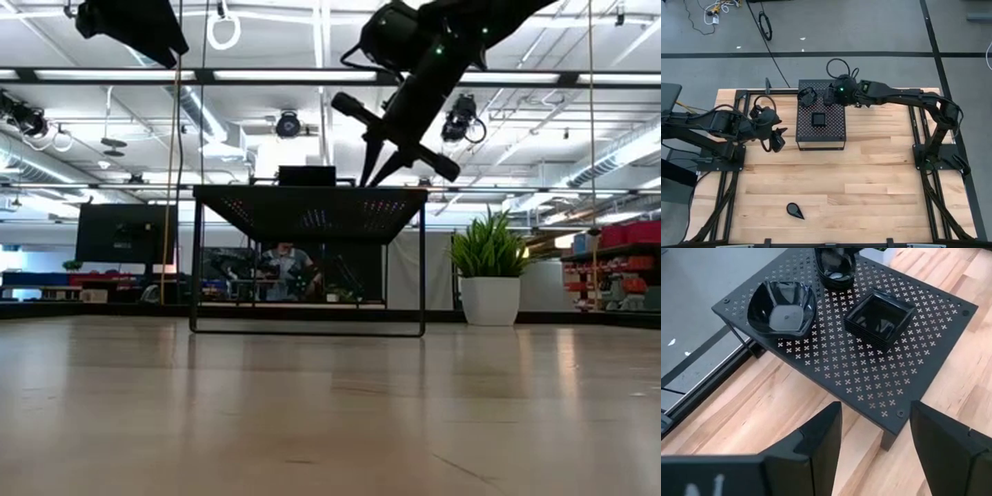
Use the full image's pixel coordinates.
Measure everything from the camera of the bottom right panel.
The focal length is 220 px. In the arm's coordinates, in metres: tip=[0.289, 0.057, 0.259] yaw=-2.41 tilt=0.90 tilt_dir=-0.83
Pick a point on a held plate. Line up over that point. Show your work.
Held plate: at (835, 267)
Where the gripper would land: (867, 478)
Offset right in the image ≈ -0.042 m
Offset up in the image ≈ 0.254 m
Image right, in the arm's axes = (cos(yaw), sin(yaw)) = (cos(-2.41), sin(-2.41)) = (-0.744, -0.668)
Image up, in the arm's axes = (-sin(yaw), cos(yaw)) = (0.668, -0.744)
Move = offset right × image right + offset up × image up = -0.042 × (-0.744, -0.668) + 0.254 × (0.668, -0.744) = (0.201, -0.161) m
Target = tip + move = (0.289, 0.057) + (0.201, -0.161) = (0.490, -0.104) m
Length of the move = √(0.201² + (-0.161)²) = 0.258 m
Lined up before the move (within 0.02 m)? 0.258 ≥ 0.02, so no
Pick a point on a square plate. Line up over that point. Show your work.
Square plate: at (878, 316)
Where the gripper would land: (867, 478)
Offset right in the image ≈ 0.013 m
Offset up in the image ≈ 0.159 m
Image right, in the arm's axes = (cos(yaw), sin(yaw)) = (cos(-2.41), sin(-2.41)) = (-0.744, -0.668)
Image up, in the arm's axes = (-sin(yaw), cos(yaw)) = (0.668, -0.744)
Move = offset right × image right + offset up × image up = 0.013 × (-0.744, -0.668) + 0.159 × (0.668, -0.744) = (0.097, -0.127) m
Target = tip + move = (0.289, 0.057) + (0.097, -0.127) = (0.386, -0.070) m
Length of the move = √(0.097² + (-0.127)²) = 0.160 m
Lined up before the move (within 0.02 m)? 0.160 ≥ 0.02, so no
